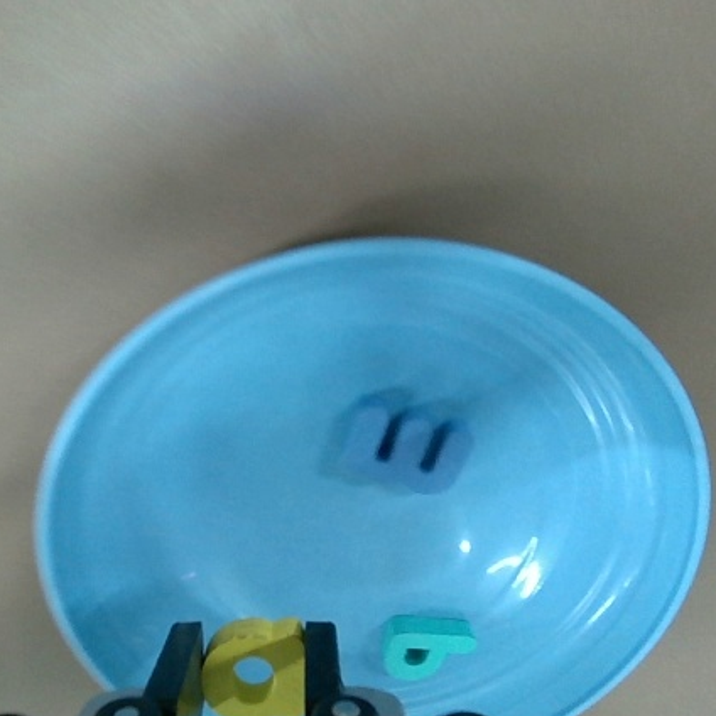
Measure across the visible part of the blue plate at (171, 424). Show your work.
Real size ≈ 18.6 cm
Edges: (55, 438), (709, 520)
Apparent size = √((709 - 55)² + (520 - 438)²) = 659 px
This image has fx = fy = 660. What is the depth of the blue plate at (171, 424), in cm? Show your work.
Distance from the camera = focal length · real size / apparent size = 660 · 18.6 / 659 = 18.6 cm
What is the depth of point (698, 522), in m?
0.19
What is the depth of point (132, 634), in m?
0.22
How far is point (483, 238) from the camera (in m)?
0.18
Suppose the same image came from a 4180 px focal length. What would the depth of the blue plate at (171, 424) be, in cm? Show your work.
Distance from the camera = focal length · real size / apparent size = 4180 · 18.6 / 659 = 118.0 cm
